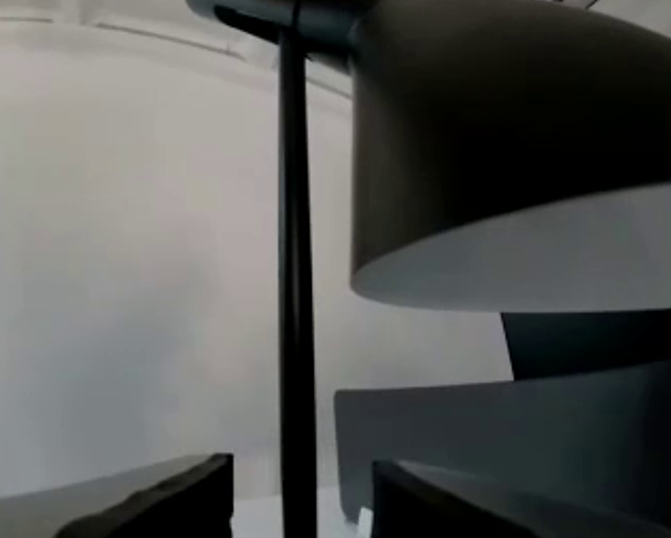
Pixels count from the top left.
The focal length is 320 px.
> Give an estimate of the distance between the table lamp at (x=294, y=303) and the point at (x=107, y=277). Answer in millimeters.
about 1563 millimeters
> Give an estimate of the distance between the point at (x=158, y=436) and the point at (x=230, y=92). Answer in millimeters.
about 2246 millimeters
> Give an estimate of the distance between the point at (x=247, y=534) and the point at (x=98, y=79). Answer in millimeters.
about 2561 millimeters
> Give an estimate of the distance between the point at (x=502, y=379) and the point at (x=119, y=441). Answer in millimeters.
about 2435 millimeters
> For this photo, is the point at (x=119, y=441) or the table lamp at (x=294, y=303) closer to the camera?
the table lamp at (x=294, y=303)
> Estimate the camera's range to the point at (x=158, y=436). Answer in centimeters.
about 111.4 centimeters
